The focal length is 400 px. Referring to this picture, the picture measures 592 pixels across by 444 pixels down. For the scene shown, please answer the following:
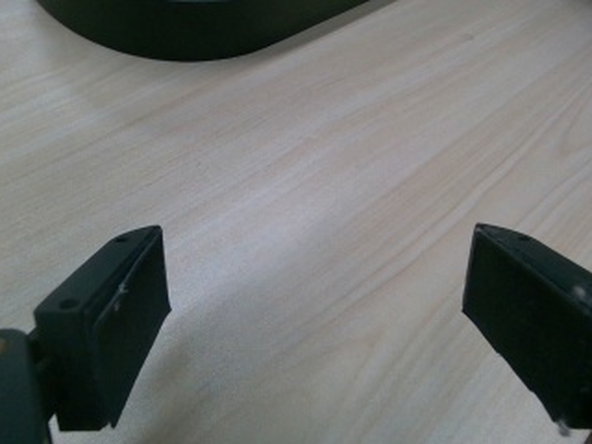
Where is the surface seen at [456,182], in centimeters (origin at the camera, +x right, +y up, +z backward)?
(6.9, 1.7, -17.6)

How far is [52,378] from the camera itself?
6.2 cm

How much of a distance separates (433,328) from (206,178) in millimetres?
99

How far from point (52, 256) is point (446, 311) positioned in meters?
0.137

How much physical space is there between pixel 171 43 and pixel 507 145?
0.159 metres

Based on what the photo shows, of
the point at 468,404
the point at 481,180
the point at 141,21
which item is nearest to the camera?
the point at 468,404

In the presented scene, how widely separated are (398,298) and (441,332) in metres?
0.018

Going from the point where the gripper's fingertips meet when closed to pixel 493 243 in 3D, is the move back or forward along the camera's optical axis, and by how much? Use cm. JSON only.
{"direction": "back", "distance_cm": 2.7}

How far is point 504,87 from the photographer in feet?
0.696

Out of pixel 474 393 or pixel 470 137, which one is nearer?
pixel 474 393

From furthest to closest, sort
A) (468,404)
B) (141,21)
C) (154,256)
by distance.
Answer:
(141,21) → (468,404) → (154,256)

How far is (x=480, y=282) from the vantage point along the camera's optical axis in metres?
0.092

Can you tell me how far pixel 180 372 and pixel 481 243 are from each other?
3.58 inches

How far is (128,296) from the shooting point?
74mm

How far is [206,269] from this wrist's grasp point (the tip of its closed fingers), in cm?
4.2

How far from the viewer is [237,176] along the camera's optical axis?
0.155 meters

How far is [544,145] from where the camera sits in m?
0.199

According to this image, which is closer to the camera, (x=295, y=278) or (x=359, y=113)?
(x=295, y=278)

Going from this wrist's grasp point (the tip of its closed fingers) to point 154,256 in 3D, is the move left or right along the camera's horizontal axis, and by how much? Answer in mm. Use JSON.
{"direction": "left", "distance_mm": 36}

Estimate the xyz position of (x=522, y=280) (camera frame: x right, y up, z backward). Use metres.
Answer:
(0.043, -0.011, -0.078)

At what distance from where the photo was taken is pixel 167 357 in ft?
0.395

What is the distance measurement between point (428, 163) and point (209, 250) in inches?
4.02

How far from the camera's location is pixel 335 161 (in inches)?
6.59

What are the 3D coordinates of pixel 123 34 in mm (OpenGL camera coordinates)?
(-71, 77, -161)

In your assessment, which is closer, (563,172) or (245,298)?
(245,298)

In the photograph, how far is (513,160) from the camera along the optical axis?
7.46 inches

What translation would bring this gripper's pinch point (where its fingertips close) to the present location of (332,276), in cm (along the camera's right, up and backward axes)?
(0.8, -1.2, -3.0)
